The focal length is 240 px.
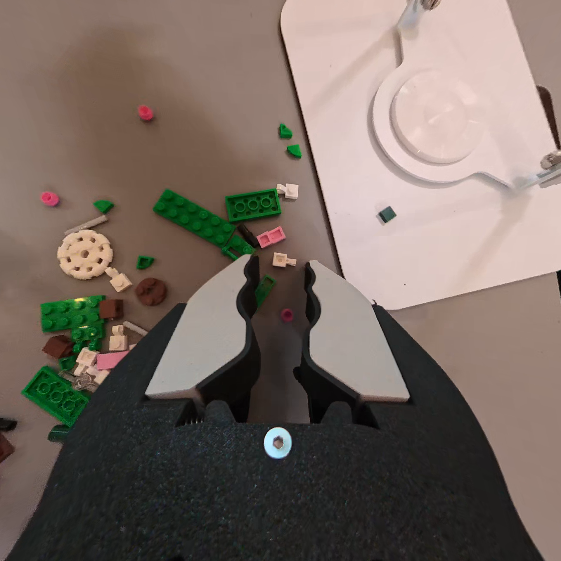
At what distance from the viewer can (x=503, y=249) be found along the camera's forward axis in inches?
6.04

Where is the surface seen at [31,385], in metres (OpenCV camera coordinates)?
(-0.133, 0.056, 0.126)

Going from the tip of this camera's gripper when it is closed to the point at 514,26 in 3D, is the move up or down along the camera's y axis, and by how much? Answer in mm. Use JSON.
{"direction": "up", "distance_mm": 173}

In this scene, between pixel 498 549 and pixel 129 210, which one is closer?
pixel 498 549

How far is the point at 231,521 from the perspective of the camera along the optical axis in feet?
0.130

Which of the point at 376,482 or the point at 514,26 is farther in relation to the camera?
the point at 514,26

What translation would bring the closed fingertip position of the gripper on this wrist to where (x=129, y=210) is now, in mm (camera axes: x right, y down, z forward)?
(-93, -33, 1)

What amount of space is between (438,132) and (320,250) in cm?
10.7

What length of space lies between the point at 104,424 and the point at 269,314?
0.314ft

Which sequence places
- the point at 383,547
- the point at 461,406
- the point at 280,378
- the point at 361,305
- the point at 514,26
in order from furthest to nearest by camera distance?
the point at 514,26, the point at 280,378, the point at 361,305, the point at 461,406, the point at 383,547

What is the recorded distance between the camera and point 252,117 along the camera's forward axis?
155mm

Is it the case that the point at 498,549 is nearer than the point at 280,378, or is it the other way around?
the point at 498,549

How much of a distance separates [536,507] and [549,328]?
109 mm

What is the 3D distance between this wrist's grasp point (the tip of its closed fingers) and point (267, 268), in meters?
0.010

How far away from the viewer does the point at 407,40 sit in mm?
159

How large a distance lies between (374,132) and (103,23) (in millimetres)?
191

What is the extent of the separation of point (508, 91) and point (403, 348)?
0.693ft

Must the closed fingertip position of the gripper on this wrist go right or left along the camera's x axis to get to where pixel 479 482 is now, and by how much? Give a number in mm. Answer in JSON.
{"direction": "right", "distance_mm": 40}

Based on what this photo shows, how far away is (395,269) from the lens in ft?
0.485

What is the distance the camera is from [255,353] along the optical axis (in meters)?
0.081

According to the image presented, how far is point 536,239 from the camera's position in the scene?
155 millimetres

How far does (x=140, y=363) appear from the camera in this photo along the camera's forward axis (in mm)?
69

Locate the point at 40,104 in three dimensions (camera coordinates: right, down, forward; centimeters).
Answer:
(-14.9, -10.9, 14.6)

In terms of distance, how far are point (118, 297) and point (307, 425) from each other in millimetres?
134

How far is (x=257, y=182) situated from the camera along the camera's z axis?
0.151 m

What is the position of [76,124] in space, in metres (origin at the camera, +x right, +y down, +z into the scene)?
(-0.127, -0.097, 0.147)

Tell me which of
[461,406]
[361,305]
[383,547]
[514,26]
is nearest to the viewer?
[383,547]
